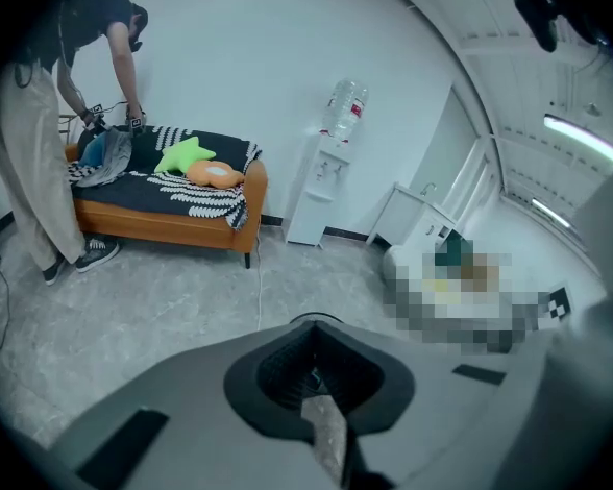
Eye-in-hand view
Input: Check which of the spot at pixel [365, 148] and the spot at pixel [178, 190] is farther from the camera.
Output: spot at pixel [365, 148]
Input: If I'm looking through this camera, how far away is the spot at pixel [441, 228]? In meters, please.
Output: 1.53
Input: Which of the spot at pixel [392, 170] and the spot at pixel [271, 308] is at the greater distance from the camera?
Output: spot at pixel [392, 170]
